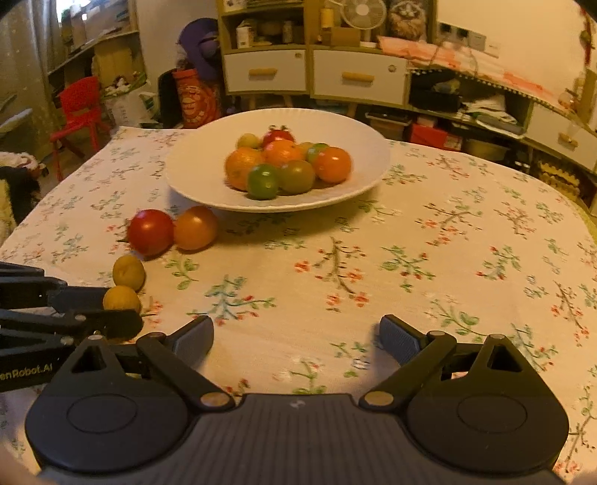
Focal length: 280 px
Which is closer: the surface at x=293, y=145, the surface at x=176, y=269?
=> The surface at x=176, y=269.
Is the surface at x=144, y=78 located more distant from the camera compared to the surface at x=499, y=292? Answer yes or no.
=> Yes.
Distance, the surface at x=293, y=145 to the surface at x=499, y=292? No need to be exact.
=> 0.21 m.
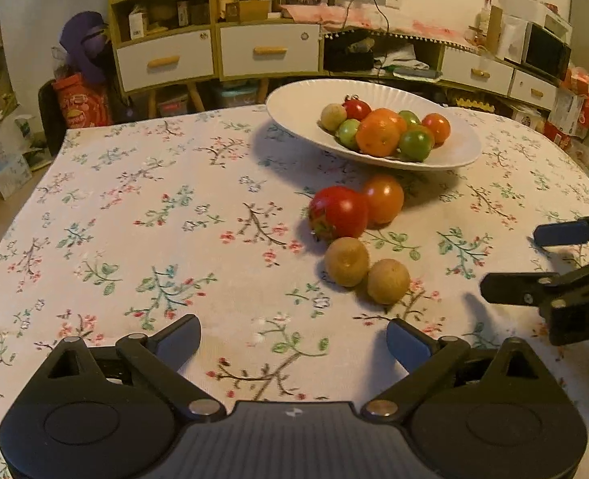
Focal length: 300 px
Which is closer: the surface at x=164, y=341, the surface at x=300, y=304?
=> The surface at x=164, y=341.
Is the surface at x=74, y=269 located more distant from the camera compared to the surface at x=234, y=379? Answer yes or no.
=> Yes.
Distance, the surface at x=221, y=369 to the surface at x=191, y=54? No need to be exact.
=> 1.09 m.
